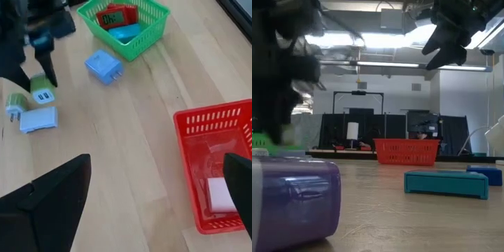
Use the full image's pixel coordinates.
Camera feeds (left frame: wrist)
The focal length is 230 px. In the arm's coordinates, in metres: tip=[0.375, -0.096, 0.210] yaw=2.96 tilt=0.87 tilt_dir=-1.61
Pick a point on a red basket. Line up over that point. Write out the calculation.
Red basket: pixel (213, 149)
Where the gripper would land: (173, 218)
Offset right in the picture: about 0.064 m
Offset up in the picture: about 0.093 m
Picture right, in the arm's axes = (cos(yaw), sin(yaw)) = (cos(2.96), sin(2.96)) = (-0.984, 0.181)
Picture up, in the arm's axes = (-sin(yaw), cos(yaw)) = (-0.181, -0.984)
Move = offset right * picture right + offset up * picture up = 0.064 * (-0.984, 0.181) + 0.093 * (-0.181, -0.984) = (-0.080, -0.080) m
New position = tip + move = (0.375, -0.096) + (-0.080, -0.080) = (0.295, -0.176) m
Distance to move = sqrt((-0.080)^2 + (-0.080)^2) = 0.113 m
Lined up before the move (within 0.02 m)? 0.113 >= 0.02, so no
